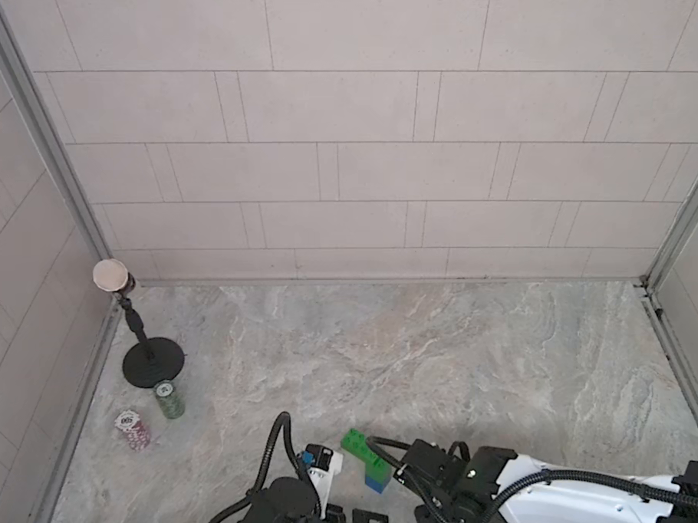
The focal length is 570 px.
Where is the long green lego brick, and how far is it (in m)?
(353, 439), 0.871 m
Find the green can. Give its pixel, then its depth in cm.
(172, 402), 96.4 cm
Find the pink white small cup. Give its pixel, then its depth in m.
(136, 434), 0.924 m
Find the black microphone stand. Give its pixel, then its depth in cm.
(156, 363), 106.0 cm
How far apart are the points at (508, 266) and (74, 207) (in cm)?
87.6
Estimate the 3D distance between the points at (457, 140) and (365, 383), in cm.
46.6
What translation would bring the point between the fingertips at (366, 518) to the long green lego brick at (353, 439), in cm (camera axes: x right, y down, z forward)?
-2.0, -10.0, 6.6
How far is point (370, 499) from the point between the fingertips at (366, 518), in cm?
9.6
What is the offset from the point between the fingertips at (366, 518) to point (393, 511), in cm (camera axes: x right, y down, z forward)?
4.3, 2.0, 9.1
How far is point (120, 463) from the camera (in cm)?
94.0
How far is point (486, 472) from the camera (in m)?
0.627
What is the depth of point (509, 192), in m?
1.089
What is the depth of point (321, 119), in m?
0.970
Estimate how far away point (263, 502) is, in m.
0.612
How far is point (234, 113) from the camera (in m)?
0.956
